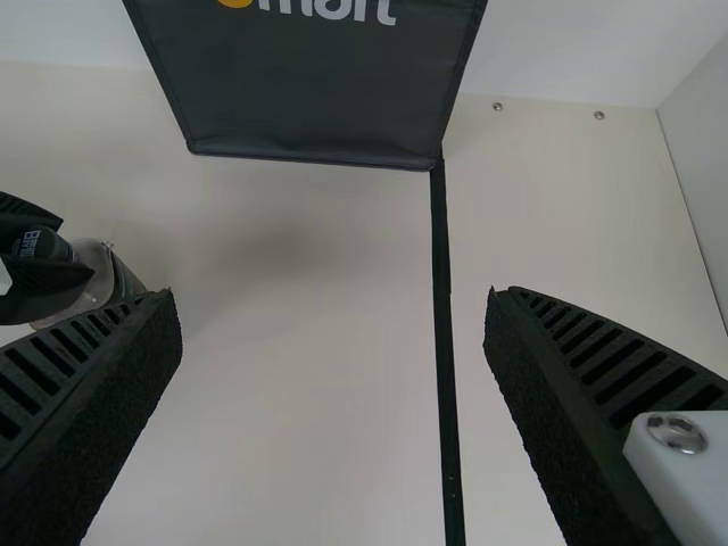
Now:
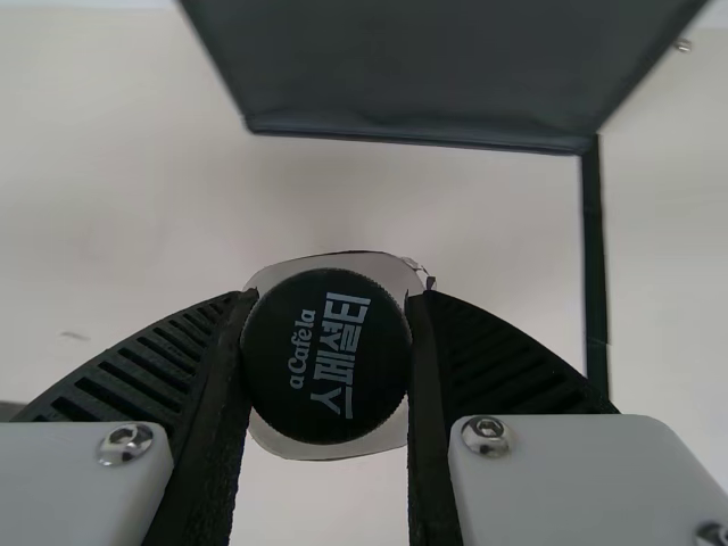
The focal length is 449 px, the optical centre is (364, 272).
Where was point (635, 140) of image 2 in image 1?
[468, 163]
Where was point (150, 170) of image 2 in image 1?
[110, 178]
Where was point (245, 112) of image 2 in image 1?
[188, 136]
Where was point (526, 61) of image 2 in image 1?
[377, 101]
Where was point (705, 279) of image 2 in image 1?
[515, 251]
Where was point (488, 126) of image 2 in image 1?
[364, 150]
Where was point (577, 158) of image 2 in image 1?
[428, 173]
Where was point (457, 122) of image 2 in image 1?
[342, 146]
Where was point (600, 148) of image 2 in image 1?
[444, 169]
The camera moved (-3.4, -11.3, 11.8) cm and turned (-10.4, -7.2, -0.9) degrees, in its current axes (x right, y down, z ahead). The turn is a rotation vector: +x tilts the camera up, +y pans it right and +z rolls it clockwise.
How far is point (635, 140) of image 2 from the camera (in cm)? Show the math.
Match in image 1: (468, 163)
Lens distortion: small
Corrected for the turn = (468, 163) rotated by (10.4, 7.2, 0.9) degrees = (541, 67)
Parallax in x = 541 - 635 = -94 px
Pixels from centre = 541 - 364 = 177 px
Depth = (focal length * move right - pixels from centre * move ahead) / parallax = (449 * (-3.4) - 177 * 11.8) / (-94) = (-1526.6 - 2088.6) / (-94) = -3615.2 / (-94) = 38.5 cm
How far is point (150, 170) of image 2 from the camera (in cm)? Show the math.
Match in image 1: (110, 178)
Lens distortion: small
Corrected for the turn = (110, 178) rotated by (10.4, 7.2, 0.9) degrees = (170, 94)
Parallax in y = 94 - 170 = -76 px
Pixels from centre = 94 - 272 = -178 px
Depth = (focal length * move down - pixels from centre * move ahead) / parallax = (449 * (-11.3) - (-178) * 11.8) / (-76) = (-5073.7 - (-2100.4)) / (-76) = -2973.3 / (-76) = 39.1 cm
